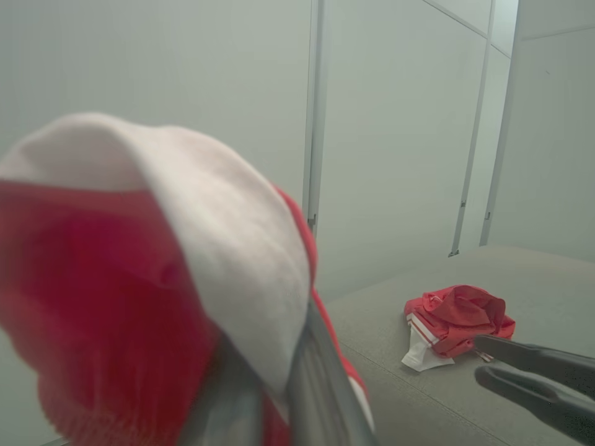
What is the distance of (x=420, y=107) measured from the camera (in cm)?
116.7

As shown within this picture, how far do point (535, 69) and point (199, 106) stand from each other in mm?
1343

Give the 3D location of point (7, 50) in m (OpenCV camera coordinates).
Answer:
(-0.450, -0.269, 0.417)

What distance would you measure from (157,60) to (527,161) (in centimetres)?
142.4

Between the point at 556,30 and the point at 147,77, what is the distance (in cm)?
146.4

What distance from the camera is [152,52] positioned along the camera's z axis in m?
0.556

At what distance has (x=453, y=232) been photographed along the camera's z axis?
1.580 m

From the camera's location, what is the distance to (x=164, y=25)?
22.00 inches

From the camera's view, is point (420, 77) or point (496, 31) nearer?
point (420, 77)

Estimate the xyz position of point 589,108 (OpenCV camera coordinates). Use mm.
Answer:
(1049, -412, 1109)

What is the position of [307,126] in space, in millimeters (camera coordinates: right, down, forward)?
(26, -271, 858)

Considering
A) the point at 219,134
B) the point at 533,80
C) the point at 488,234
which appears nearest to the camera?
the point at 219,134

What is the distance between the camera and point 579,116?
1.135 meters

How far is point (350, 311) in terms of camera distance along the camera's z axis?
66.4 cm

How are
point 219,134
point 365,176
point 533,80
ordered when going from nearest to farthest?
point 219,134, point 365,176, point 533,80

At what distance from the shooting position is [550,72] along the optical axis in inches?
46.55

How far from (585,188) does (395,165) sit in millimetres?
702

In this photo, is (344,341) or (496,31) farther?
(496,31)

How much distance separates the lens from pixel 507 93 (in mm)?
1312

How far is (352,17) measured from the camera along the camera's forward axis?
0.858 meters

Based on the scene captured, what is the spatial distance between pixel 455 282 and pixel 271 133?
1.950 ft

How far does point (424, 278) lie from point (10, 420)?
95.1cm
